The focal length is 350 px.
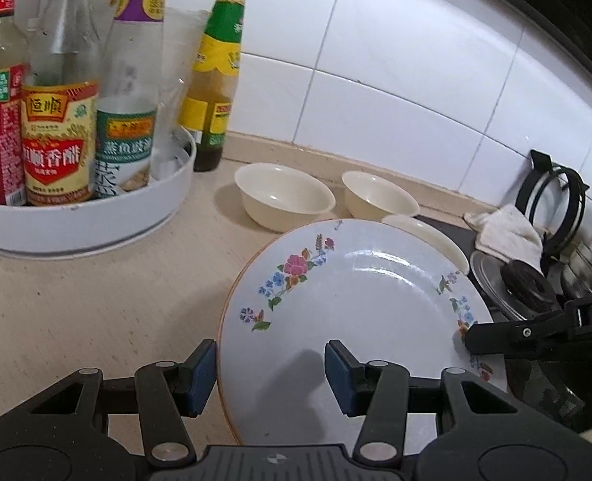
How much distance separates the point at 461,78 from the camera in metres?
0.498

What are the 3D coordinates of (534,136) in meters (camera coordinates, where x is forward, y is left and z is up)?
(0.563, -0.477, 0.214)

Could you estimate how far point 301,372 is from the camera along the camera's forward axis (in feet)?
0.513

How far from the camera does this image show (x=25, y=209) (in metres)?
0.213

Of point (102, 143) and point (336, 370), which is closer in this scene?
point (336, 370)

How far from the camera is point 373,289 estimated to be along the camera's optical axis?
196 mm

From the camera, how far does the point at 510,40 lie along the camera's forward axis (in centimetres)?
45.6

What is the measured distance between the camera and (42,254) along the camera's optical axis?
0.248 metres

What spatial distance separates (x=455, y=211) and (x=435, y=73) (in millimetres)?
265

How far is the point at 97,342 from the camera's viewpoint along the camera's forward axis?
8.30 inches

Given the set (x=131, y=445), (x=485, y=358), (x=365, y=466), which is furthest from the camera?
(x=485, y=358)

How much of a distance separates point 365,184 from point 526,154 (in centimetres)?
38.2

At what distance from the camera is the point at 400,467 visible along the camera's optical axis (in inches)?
2.11

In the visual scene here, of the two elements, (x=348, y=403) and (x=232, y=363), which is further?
(x=232, y=363)

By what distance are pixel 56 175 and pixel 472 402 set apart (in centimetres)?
28.6

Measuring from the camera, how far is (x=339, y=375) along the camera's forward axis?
120 mm

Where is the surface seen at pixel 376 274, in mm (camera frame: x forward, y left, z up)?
(201, -47, -20)

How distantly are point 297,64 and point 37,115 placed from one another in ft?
1.245

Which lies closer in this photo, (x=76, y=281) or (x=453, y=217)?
(x=76, y=281)

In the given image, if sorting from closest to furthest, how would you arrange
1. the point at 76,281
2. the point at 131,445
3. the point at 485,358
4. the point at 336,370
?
1. the point at 336,370
2. the point at 131,445
3. the point at 485,358
4. the point at 76,281

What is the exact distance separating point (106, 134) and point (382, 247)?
23.5cm

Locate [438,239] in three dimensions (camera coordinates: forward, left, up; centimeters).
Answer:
(41.7, -17.9, 0.3)

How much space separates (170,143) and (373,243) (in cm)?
27.5
